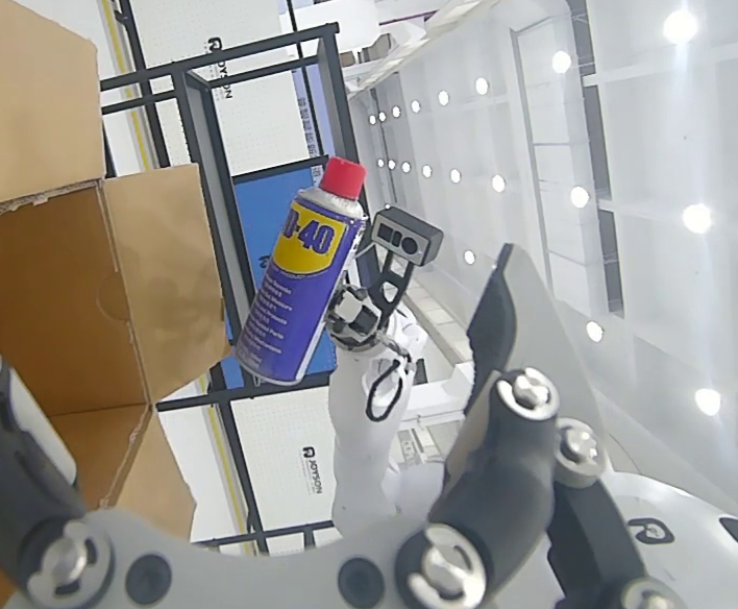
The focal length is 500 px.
Next, the distance between the spot at pixel (585, 200) and the spot at pixel (26, 186). Report lengths in meters. Reply in plain English. ~5.41 m
Between the spot at pixel (550, 183) and the spot at pixel (609, 101), what's the distance in meters? Reply in plain English. Approximately 1.03 m.
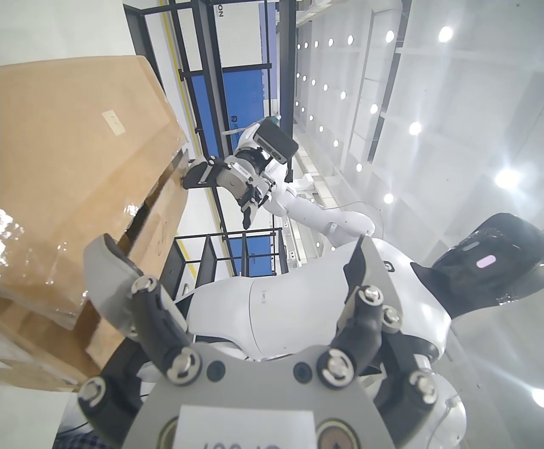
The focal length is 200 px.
Next, the distance between the spot at pixel (469, 135) and the spot at pixel (303, 273). Report lengths in meters. Reply in plain English. ~4.14 m
Between the spot at pixel (341, 265) and the spot at pixel (130, 382), what's the distance in meters? Reply in plain English. Approximately 0.50 m.
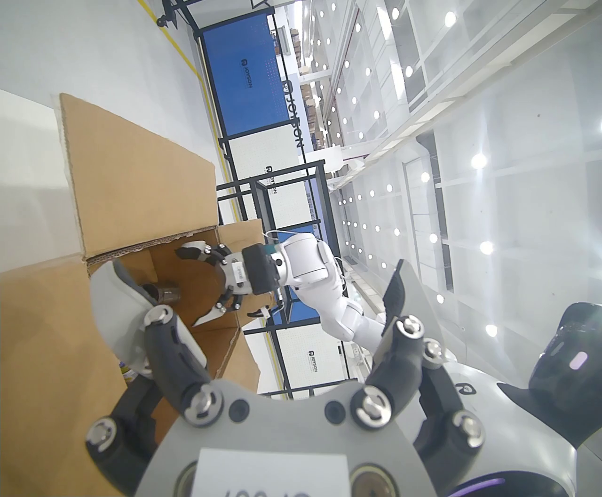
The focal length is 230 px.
Next, the distance between the spot at pixel (206, 10) and the spot at pixel (389, 36). Report lengths in meters. Reply in plain English. ~3.26 m
Between the spot at pixel (124, 153) and the spot at pixel (243, 254), what's the distance in meters? Reply in plain English. Approximately 0.17 m.
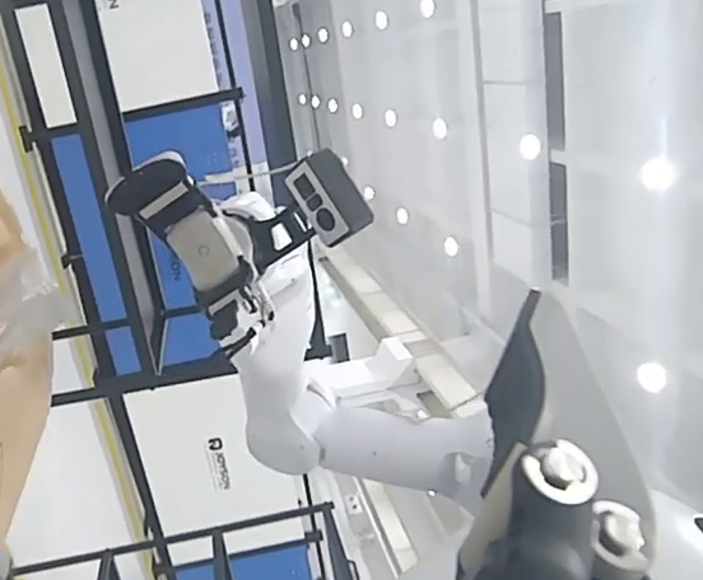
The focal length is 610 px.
Next, the distance between the spot at pixel (646, 403) and the spot at pixel (655, 74). Report lengths in meters. Reply in plain English. ~2.36 m
Between the spot at pixel (185, 28) and the spot at pixel (80, 121), what's the distance in meters? Reply in plain English. Approximately 2.03 m.
